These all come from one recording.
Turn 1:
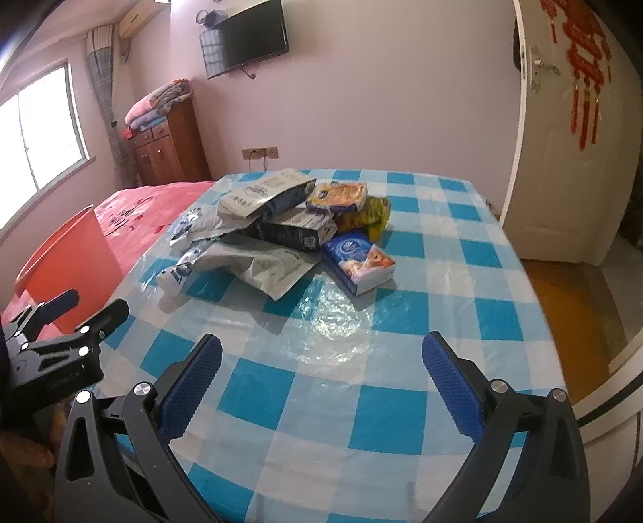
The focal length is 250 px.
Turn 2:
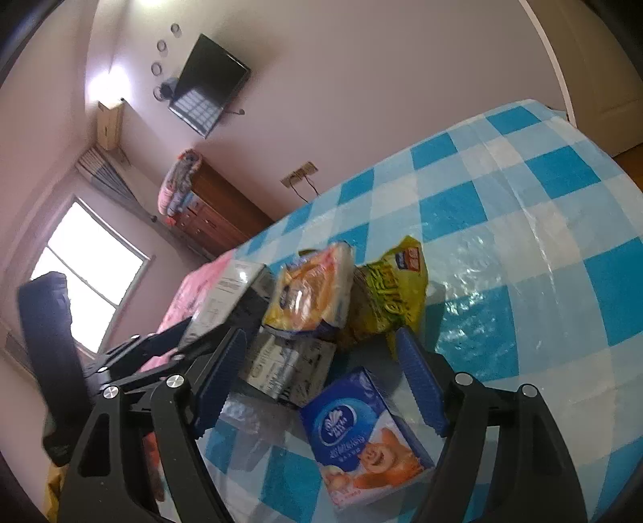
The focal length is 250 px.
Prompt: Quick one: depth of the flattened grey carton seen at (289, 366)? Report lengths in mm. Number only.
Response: 145

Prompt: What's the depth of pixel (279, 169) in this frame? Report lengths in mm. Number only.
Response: 1691

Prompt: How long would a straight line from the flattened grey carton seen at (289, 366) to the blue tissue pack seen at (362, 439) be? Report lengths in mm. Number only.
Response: 64

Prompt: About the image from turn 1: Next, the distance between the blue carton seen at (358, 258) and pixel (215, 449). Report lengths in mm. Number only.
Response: 234

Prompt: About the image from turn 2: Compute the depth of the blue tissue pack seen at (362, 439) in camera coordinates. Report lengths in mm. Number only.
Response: 100

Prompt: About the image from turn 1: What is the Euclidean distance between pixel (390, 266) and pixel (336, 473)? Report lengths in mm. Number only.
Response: 205

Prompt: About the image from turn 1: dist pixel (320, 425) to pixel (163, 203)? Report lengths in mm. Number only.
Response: 984

